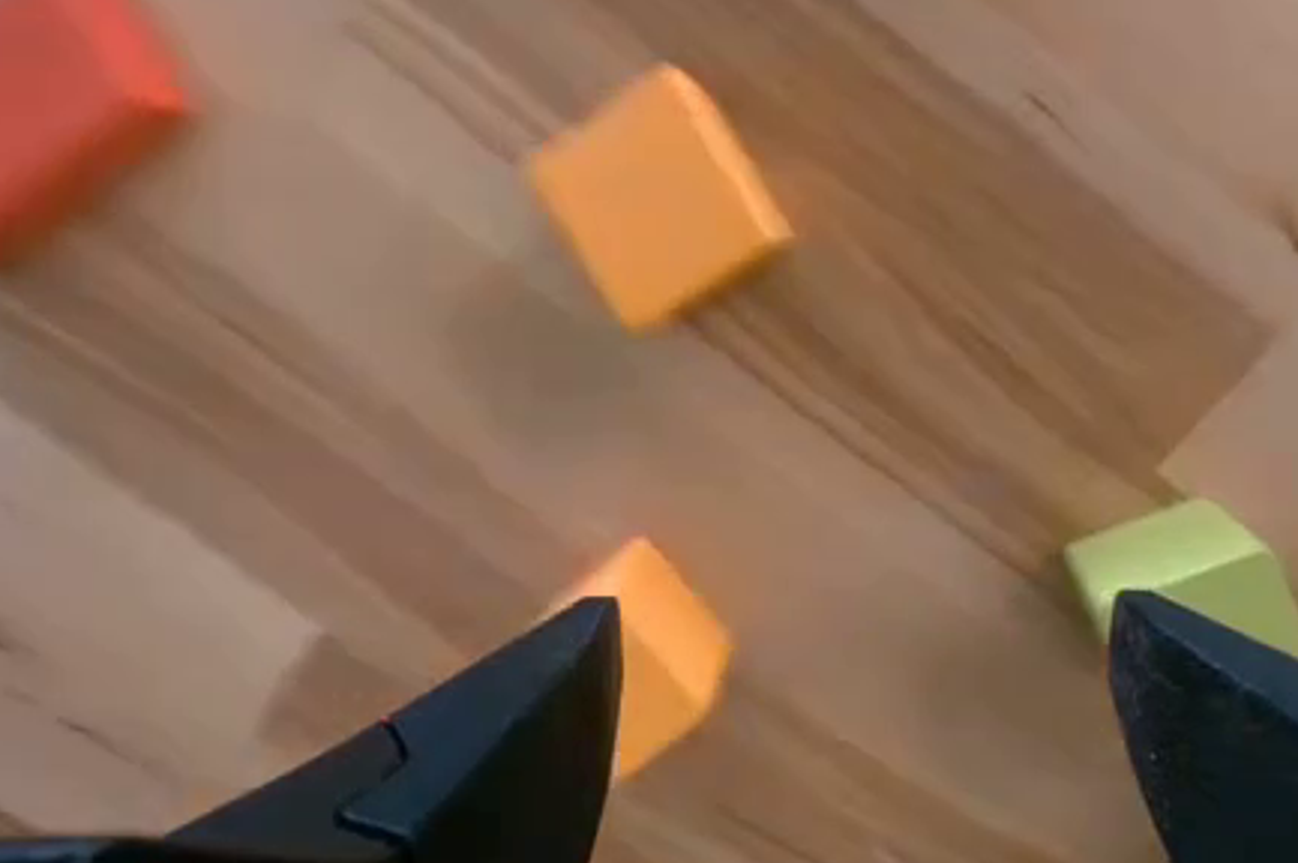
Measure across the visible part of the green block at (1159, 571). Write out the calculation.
Physical size ≈ 3.8 cm
Edges: (1067, 561), (1287, 585)
Size in the image = √((1287 − 1067)² + (585 − 561)²) = 221 px
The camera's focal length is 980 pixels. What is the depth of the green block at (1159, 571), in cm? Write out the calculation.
Distance from the camera = focal length × physical size / size in the image = 980 × 3.8 / 221 = 16.9 cm
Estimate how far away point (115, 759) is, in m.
0.219
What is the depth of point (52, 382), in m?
0.198
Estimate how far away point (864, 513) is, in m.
0.190
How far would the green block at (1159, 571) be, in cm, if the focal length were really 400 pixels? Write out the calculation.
Distance from the camera = focal length × physical size / size in the image = 400 × 3.8 / 221 = 6.9 cm
